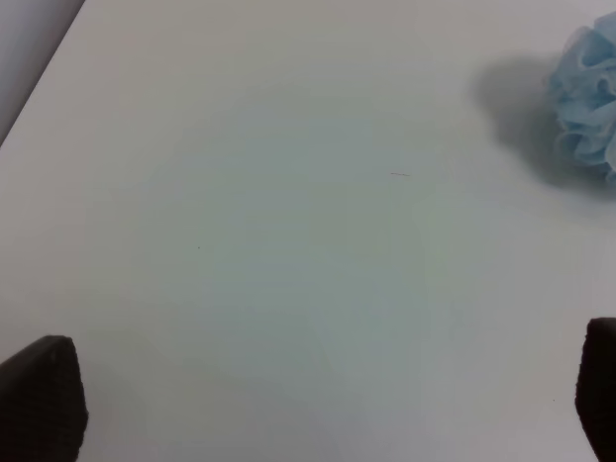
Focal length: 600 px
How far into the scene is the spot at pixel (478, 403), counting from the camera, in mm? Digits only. 365
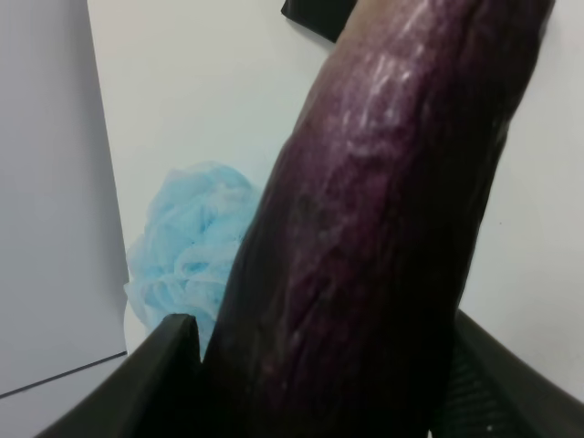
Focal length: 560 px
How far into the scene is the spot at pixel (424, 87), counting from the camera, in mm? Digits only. 82
